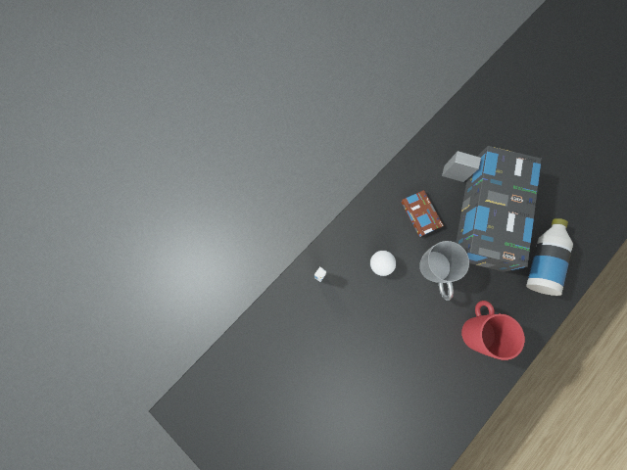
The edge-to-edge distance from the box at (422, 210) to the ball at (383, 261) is 3.5 inches.
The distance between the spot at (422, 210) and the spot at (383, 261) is 6.8 inches.
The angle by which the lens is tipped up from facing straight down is 13 deg.
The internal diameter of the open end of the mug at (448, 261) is 3.3 inches.
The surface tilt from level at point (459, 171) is 90 deg.
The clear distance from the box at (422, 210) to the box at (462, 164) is 2.6 inches.
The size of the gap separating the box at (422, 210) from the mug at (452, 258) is 1.5 inches.
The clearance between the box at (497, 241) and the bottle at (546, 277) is 1.7 inches.
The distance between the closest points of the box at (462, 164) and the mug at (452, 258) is 7.2 inches.
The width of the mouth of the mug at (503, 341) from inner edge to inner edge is 3.1 inches.
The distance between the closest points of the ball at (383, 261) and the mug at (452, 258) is 2.2 inches.
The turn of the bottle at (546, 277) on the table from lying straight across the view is 69 deg.
